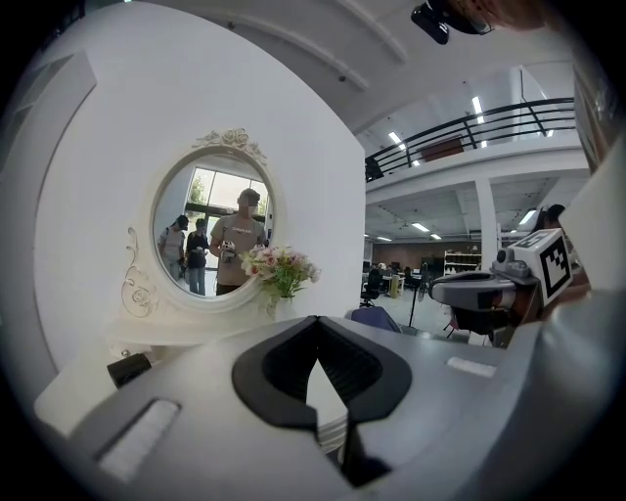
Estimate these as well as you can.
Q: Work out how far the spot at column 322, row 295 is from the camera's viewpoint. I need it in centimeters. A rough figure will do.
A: ~73cm
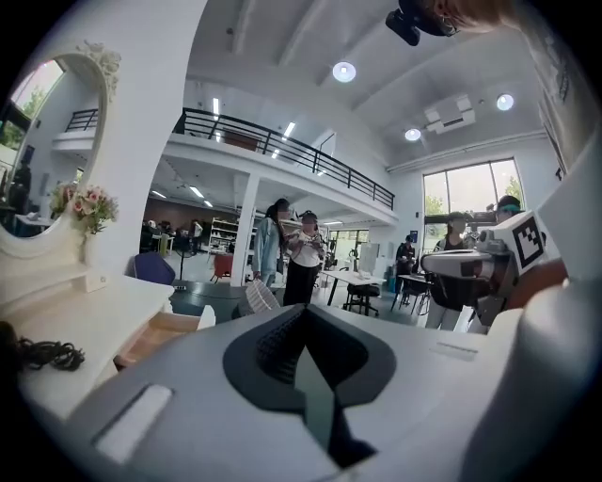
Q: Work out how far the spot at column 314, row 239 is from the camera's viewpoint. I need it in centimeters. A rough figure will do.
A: ~178cm
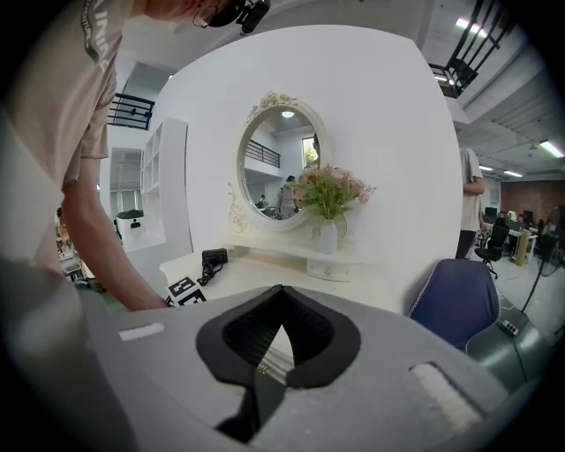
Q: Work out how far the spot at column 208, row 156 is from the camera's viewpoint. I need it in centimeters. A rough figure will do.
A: ~87cm
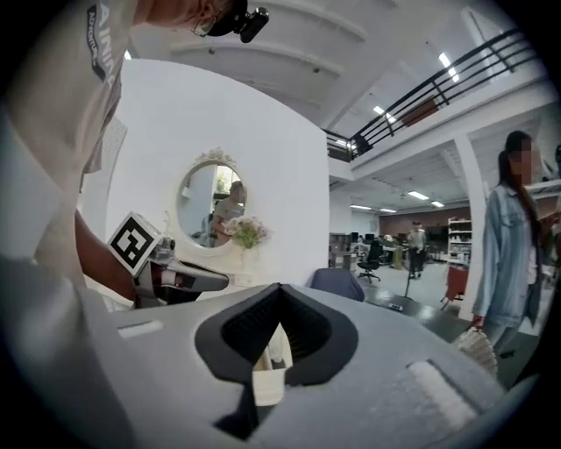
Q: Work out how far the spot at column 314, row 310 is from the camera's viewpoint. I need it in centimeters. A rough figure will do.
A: ~7cm
